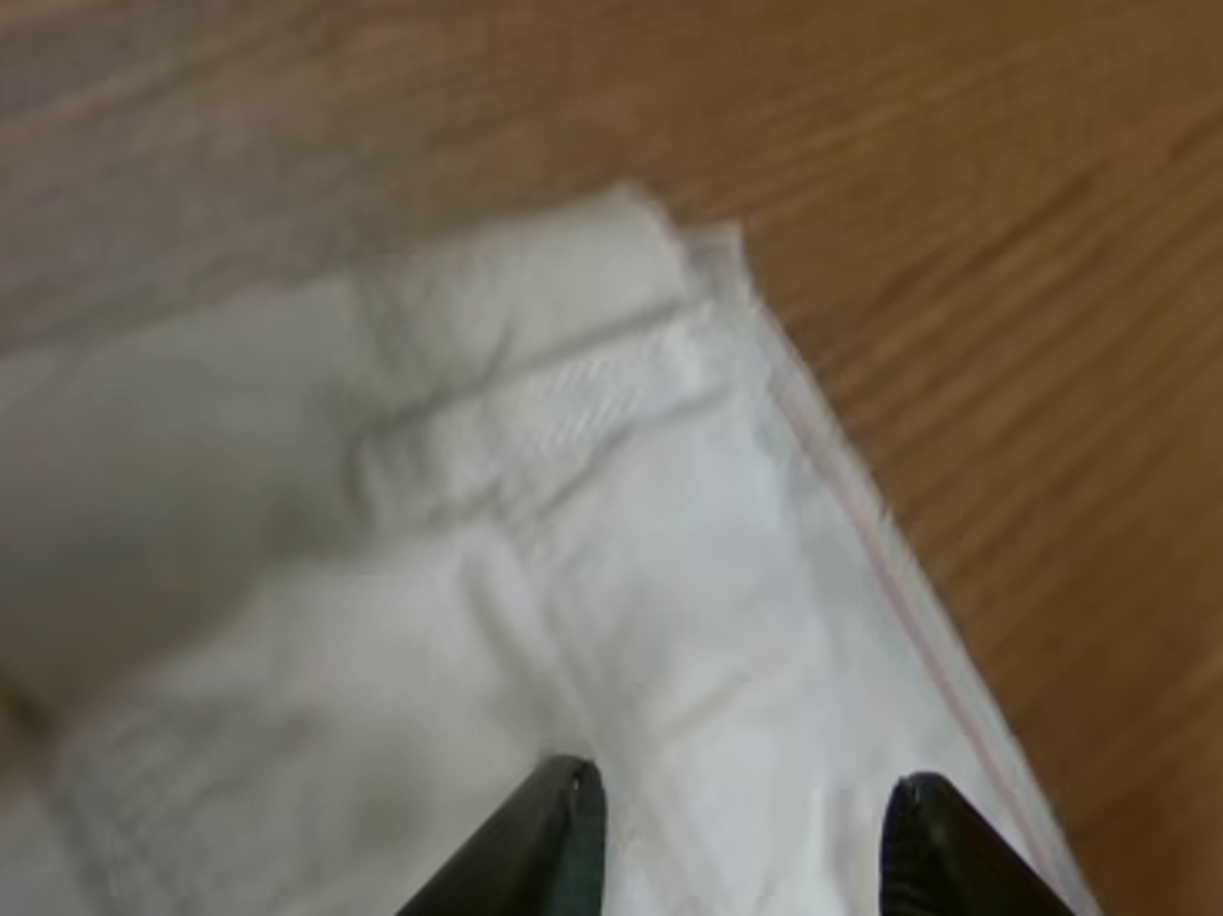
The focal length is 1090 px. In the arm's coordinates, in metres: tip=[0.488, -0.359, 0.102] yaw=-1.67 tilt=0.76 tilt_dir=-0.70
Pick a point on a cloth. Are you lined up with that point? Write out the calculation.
Cloth: at (172, 600)
Going straight down, the gripper lands at: (456, 700)
Error right in the image: about -0.046 m
Error up in the image: about 0.017 m
Image right, in the arm's axes = (cos(yaw), sin(yaw)) = (cos(-1.67), sin(-1.67)) = (-0.099, -0.995)
Image up, in the arm's axes = (-sin(yaw), cos(yaw)) = (0.995, -0.099)
Move = error right * image right + error up * image up = -0.046 * (-0.099, -0.995) + 0.017 * (0.995, -0.099) = (0.021, 0.044) m
Target = tip + move = (0.488, -0.359) + (0.021, 0.044) = (0.509, -0.315) m
Length of the move = sqrt(0.021^2 + 0.044^2) = 0.049 m
Lined up (within 0.02 m)? 0.049 >= 0.02, so no
